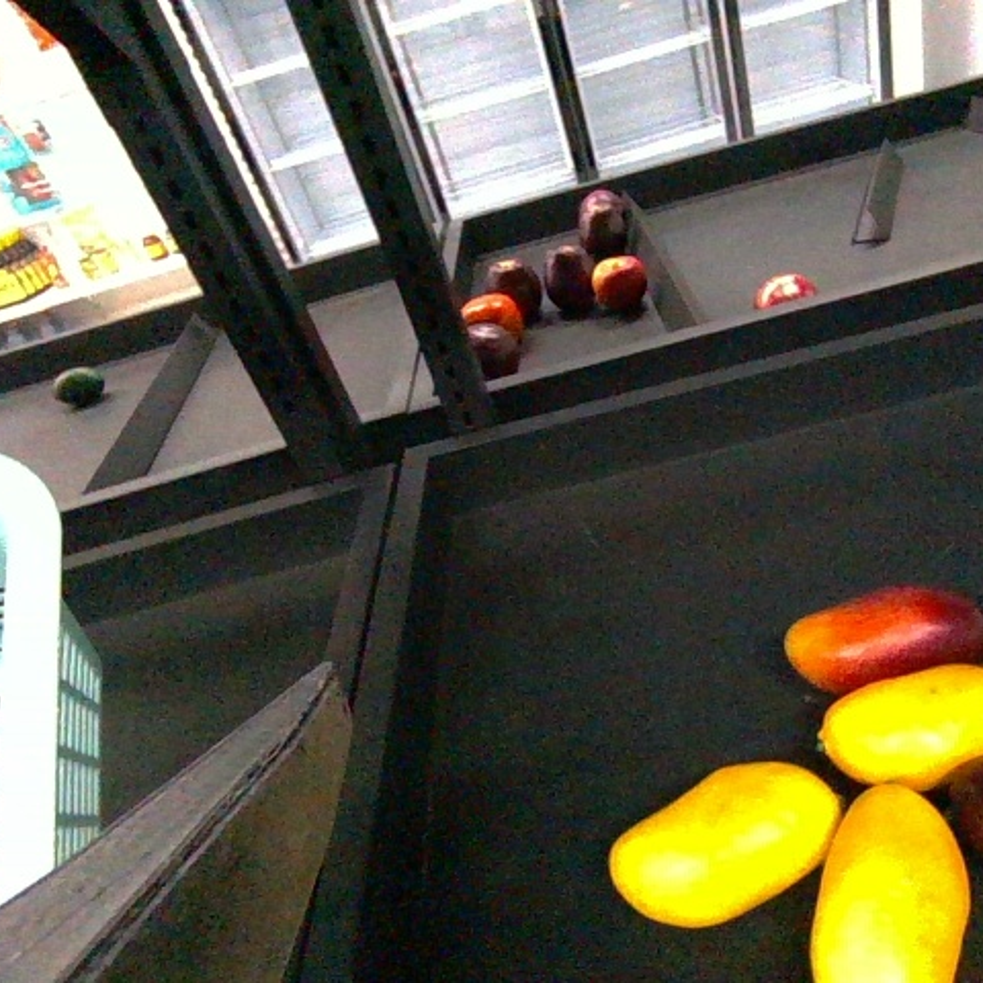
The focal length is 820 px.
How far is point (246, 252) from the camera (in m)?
0.725
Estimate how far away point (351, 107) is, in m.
0.658
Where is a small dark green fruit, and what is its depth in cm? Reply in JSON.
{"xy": [78, 386], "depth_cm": 141.0}
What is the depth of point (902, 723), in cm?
44.5
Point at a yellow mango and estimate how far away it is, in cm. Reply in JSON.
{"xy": [728, 844], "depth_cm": 41.5}
